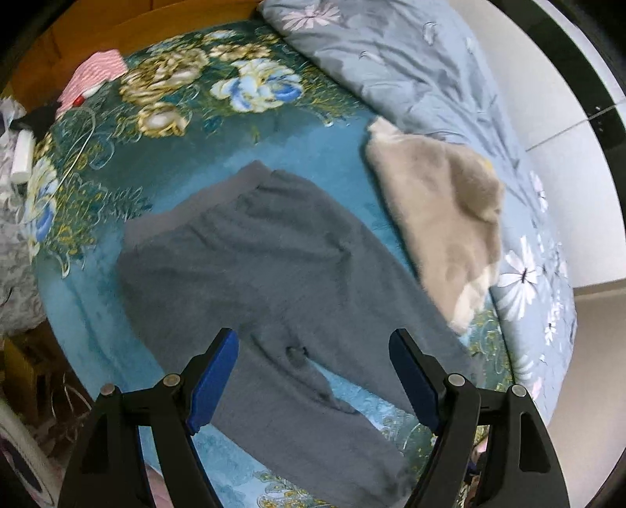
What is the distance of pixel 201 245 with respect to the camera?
0.319 meters

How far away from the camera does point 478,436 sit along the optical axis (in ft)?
1.461

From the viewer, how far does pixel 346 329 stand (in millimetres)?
367

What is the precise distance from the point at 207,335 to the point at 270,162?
299 millimetres

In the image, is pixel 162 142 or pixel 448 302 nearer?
pixel 162 142

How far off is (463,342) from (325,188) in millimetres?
444

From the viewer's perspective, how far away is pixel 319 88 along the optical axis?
0.452 metres

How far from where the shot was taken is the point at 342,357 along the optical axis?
357mm

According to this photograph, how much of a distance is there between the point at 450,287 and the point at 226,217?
1.448ft

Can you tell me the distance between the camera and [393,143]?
16.81 inches

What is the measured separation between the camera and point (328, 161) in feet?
1.377

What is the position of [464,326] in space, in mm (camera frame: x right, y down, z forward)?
(324, 125, 427)

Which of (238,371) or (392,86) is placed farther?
(392,86)

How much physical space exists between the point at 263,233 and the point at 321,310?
145mm

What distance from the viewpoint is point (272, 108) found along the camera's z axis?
15.96 inches

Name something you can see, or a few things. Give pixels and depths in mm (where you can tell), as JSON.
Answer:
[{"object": "pink striped cloth", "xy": [94, 74]}, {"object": "beige fuzzy garment", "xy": [438, 219], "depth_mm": 440}, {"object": "light blue daisy-print duvet", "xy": [411, 70]}, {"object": "floral bedspread", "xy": [188, 98], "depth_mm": 353}]

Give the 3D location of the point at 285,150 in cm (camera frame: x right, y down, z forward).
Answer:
(-4.9, -21.3, 39.7)

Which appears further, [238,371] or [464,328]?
[464,328]
